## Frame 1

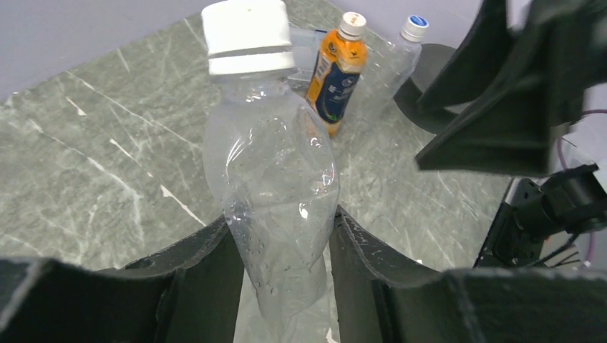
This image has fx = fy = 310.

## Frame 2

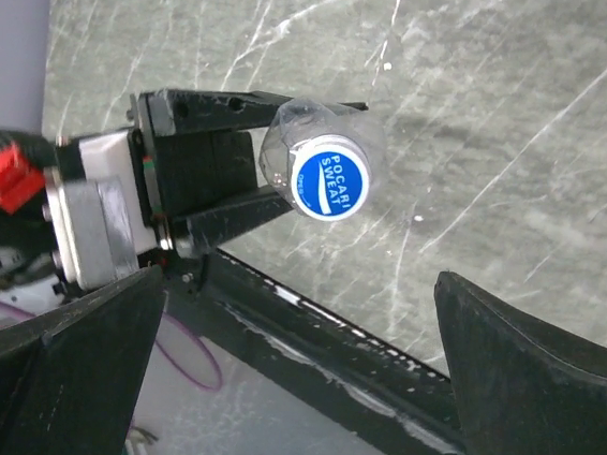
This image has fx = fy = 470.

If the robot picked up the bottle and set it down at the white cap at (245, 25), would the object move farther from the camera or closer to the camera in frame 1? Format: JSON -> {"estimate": "closer"}
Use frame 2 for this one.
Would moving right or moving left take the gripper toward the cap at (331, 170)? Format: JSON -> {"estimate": "right"}
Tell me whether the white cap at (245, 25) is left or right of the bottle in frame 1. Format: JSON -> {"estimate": "left"}
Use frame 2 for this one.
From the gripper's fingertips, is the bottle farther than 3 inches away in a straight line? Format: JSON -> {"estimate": false}
